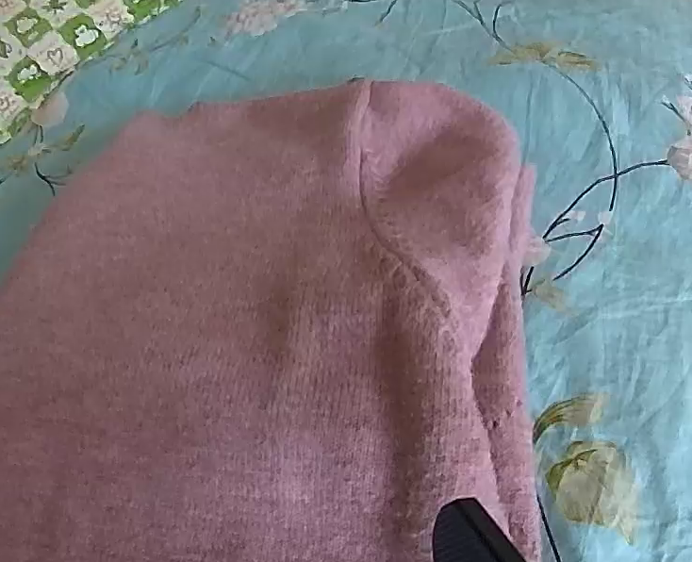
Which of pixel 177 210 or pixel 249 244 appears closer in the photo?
pixel 249 244

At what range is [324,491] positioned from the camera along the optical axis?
0.16 meters

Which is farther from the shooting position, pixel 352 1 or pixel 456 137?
pixel 352 1

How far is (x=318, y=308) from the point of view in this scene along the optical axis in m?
0.18

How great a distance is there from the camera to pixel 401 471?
15.3cm

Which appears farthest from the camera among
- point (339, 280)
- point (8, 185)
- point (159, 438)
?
point (8, 185)

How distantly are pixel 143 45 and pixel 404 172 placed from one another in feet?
1.19

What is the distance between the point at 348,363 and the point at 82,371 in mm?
92

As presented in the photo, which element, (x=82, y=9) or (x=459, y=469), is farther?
(x=82, y=9)

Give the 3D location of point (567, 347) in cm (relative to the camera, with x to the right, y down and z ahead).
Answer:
(9.6, 2.5, 23.5)

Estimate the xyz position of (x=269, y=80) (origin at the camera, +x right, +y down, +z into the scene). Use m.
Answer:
(-0.051, -0.149, 0.415)

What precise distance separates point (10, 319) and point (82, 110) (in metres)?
0.33

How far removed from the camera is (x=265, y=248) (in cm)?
22.1

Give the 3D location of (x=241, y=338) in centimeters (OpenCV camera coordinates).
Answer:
(-3.3, 1.8, 18.4)

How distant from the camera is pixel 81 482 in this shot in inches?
6.63

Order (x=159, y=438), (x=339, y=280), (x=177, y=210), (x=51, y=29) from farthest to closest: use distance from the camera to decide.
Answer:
(x=51, y=29)
(x=177, y=210)
(x=339, y=280)
(x=159, y=438)

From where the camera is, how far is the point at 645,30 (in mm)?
360

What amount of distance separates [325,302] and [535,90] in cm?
23.9

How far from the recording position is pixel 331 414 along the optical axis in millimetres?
164

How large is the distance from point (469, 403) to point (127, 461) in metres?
0.11

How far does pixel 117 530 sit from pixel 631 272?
0.25m

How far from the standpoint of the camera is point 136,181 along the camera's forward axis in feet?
0.90

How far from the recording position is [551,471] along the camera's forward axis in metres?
0.20
